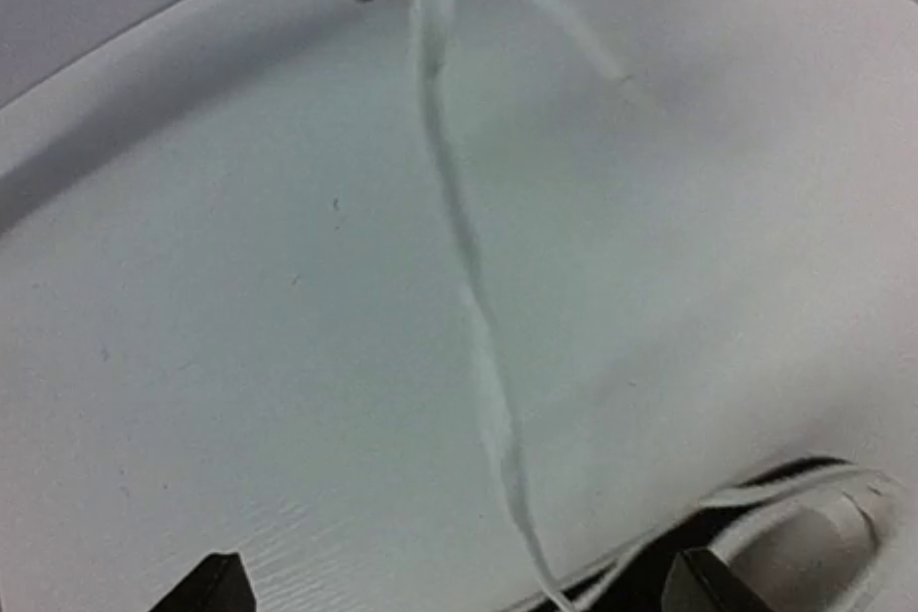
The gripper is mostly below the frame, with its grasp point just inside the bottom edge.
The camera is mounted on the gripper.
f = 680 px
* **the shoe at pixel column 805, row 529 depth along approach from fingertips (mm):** 88
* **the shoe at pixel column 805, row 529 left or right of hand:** right
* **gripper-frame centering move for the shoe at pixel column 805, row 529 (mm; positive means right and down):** 131, 107
